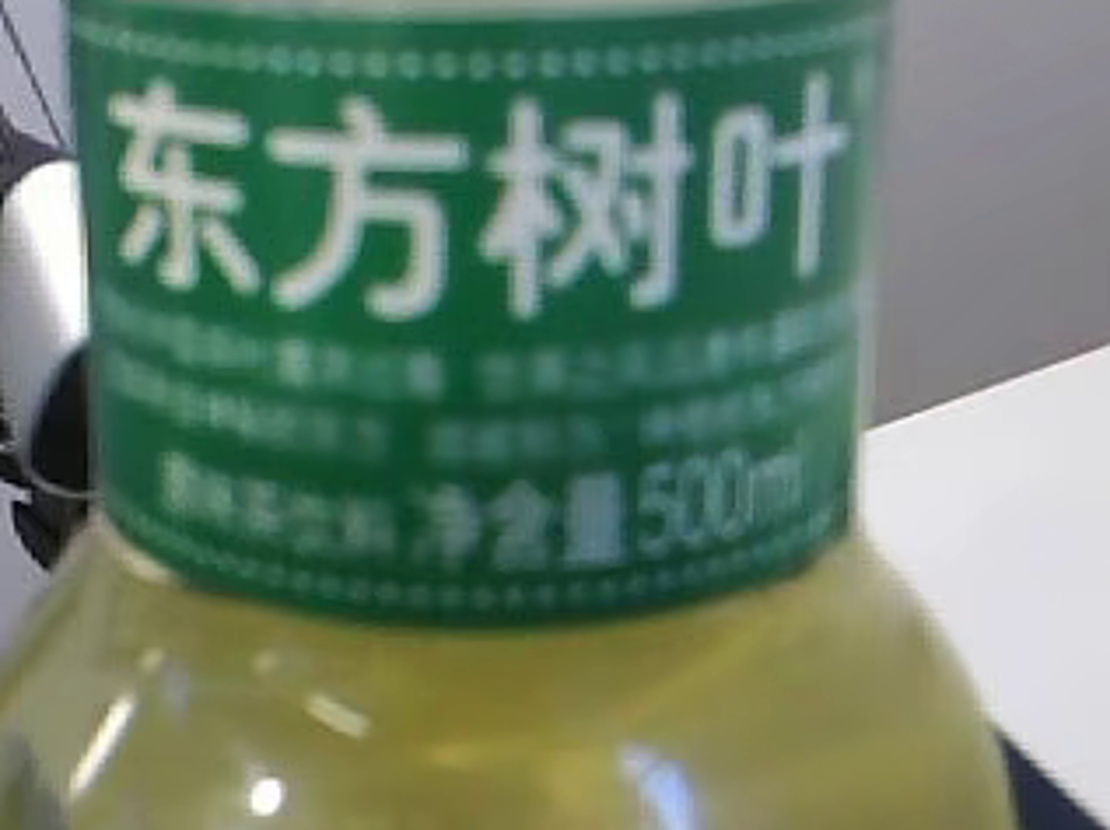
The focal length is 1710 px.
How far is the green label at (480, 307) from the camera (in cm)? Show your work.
True span ≈ 2.6 cm
Endpoints: (479, 20), (482, 623)
Span in the image = √((482 - 479)² + (623 - 20)²) = 603 px
Depth = focal length · true span / span in the image = 1710 · 2.6 / 603 = 7.4 cm
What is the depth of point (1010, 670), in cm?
65.9
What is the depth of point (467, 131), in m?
0.069
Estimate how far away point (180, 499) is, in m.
0.079
